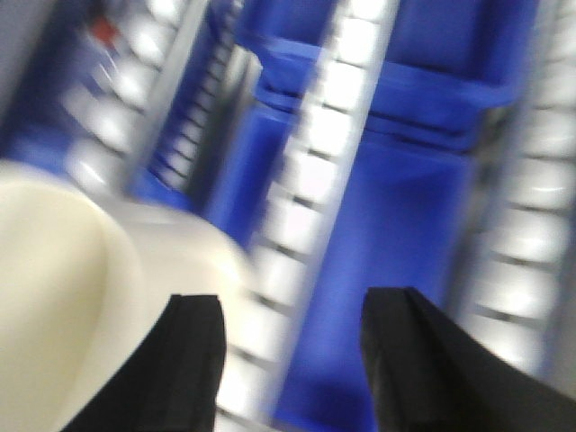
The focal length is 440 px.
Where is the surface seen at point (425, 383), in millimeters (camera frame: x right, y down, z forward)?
(26, 35, 85)

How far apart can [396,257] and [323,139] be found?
0.440m

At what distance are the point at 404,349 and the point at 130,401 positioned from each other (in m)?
0.055

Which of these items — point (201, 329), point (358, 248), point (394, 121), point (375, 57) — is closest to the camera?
point (201, 329)

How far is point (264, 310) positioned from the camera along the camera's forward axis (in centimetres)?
29.0

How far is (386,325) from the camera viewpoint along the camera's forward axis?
0.337ft

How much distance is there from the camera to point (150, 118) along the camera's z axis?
0.327 meters

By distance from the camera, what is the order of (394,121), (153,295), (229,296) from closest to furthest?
(153,295), (229,296), (394,121)

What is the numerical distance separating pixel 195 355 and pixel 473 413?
0.053m

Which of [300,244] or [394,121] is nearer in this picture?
[300,244]

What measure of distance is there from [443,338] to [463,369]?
0.011 metres

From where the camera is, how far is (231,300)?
272 mm

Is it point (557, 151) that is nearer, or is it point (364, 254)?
point (557, 151)

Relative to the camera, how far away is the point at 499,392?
0.070 m

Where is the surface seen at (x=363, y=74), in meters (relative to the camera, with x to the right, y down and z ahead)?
(0.062, -0.105, 0.369)

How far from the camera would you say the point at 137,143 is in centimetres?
32.1

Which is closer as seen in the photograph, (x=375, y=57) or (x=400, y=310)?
(x=400, y=310)

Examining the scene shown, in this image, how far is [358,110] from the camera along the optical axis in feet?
1.196

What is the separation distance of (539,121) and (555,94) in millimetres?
29

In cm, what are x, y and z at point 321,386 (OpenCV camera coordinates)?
(5.0, 27.2, 65.7)

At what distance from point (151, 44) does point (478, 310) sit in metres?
0.304

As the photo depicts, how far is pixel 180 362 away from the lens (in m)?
0.089

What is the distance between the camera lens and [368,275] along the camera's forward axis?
72.6 cm
